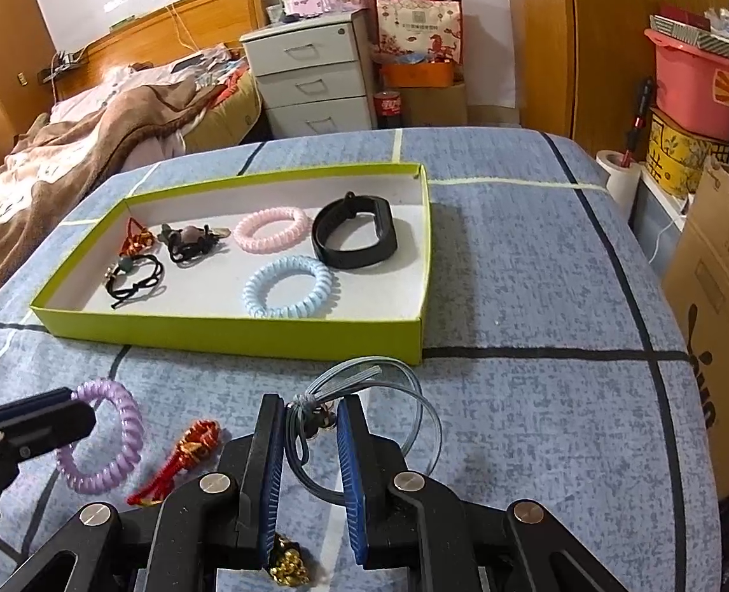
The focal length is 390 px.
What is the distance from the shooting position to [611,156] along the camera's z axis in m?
0.85

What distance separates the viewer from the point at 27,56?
4.244 ft

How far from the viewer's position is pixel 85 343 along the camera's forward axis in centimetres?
22.1

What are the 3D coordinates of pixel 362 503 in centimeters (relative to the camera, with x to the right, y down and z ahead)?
(0.1, 4.2, 7.3)

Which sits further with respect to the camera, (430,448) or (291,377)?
(291,377)

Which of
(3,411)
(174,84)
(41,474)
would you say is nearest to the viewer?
(3,411)

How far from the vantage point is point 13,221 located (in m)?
0.59

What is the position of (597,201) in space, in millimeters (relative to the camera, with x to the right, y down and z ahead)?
(186, -74, 264)

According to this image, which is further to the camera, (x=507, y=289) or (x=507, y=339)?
(x=507, y=289)

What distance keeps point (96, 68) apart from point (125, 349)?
2.24 meters

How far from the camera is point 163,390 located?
0.612ft

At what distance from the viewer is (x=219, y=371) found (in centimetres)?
19.5

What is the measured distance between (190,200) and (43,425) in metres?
0.24

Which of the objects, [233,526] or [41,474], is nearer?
[233,526]

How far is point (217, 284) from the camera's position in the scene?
0.803ft

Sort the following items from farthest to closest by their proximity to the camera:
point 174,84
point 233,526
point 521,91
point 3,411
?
point 521,91, point 174,84, point 3,411, point 233,526

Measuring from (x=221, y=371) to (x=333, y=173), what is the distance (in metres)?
0.16

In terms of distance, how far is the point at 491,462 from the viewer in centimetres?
14.6

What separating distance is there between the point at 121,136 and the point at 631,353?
3.140 feet

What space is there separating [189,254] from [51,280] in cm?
12.0

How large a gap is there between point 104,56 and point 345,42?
1443 millimetres

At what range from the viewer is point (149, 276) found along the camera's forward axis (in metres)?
0.26

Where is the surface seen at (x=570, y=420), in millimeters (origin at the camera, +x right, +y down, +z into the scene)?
(94, 54, 152)
